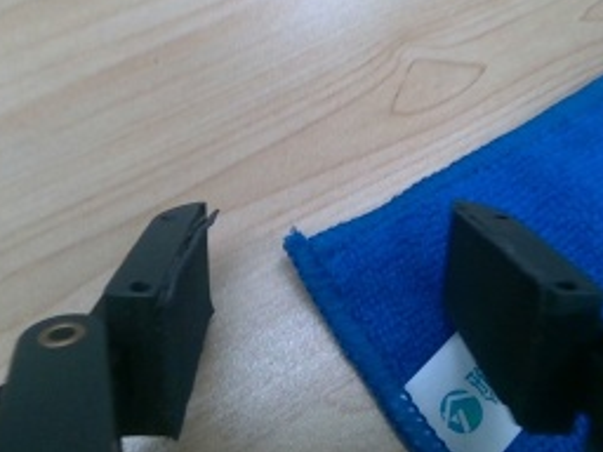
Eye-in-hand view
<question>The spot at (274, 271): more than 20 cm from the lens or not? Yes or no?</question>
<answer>no</answer>
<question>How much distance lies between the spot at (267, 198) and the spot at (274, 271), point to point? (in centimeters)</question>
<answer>1.8 cm</answer>
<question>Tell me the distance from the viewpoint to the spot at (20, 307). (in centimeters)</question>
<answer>10.8 cm</answer>
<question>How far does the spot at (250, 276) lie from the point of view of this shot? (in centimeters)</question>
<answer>11.4 cm</answer>
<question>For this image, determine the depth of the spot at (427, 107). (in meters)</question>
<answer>0.136 m</answer>
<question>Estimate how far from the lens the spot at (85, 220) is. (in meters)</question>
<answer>0.117 m</answer>
